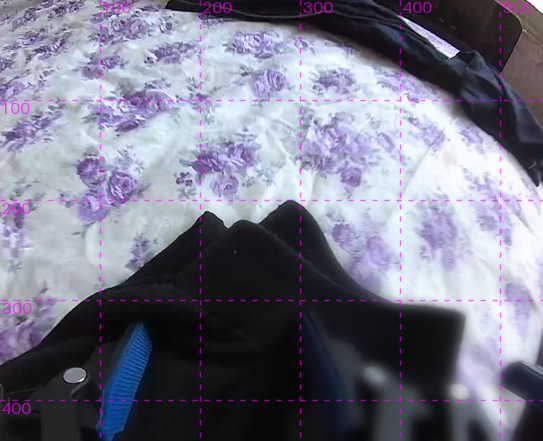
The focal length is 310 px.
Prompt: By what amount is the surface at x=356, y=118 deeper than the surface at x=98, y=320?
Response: 0.137 meters

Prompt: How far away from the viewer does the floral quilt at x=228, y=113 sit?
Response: 0.215 meters

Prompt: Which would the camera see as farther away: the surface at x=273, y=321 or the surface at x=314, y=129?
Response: the surface at x=314, y=129

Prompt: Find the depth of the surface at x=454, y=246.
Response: 0.196 meters

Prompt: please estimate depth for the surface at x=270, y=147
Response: 0.202 meters

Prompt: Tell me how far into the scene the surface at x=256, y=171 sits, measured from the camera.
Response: 0.187 meters

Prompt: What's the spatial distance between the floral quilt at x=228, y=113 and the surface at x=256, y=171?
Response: 0.061 meters

